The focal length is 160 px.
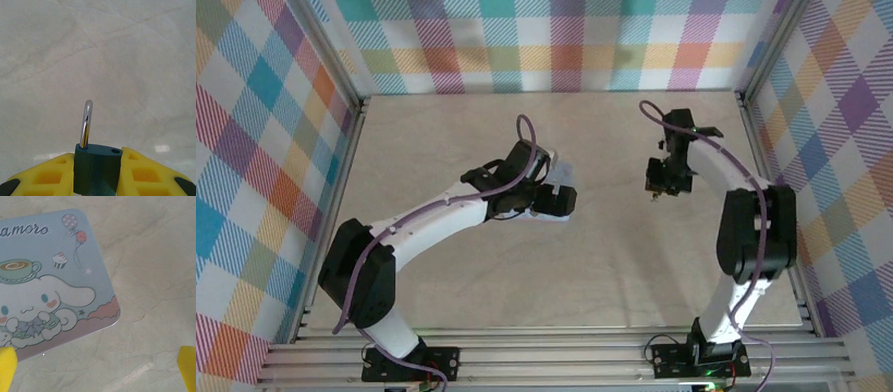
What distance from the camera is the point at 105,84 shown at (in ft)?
0.481

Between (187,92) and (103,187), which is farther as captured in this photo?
(187,92)

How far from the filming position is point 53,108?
6.27 inches

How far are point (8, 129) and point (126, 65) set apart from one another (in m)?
0.139

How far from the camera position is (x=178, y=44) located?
0.430 feet

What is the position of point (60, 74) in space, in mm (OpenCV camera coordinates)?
(-34, -21, 149)

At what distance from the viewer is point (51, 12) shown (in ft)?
0.445

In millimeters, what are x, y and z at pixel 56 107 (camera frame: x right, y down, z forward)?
(-40, 10, 158)

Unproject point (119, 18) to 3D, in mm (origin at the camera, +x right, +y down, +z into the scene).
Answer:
(17, -63, 131)

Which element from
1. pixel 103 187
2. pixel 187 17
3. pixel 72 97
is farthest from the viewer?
pixel 72 97

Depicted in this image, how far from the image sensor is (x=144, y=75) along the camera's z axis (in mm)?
141

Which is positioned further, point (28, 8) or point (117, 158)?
point (28, 8)

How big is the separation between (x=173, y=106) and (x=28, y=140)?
5.86 inches

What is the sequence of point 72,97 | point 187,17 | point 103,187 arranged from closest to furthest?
point 103,187 → point 187,17 → point 72,97

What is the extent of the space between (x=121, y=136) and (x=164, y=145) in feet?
0.134

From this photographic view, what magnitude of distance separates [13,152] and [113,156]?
0.148 metres

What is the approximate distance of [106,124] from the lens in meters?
0.157

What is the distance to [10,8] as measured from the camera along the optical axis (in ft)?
0.455

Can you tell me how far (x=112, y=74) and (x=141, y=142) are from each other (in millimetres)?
71

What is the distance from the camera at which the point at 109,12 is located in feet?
0.428

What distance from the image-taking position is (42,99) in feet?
0.518

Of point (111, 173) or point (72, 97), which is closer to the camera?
point (111, 173)

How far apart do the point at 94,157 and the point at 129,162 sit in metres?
0.016
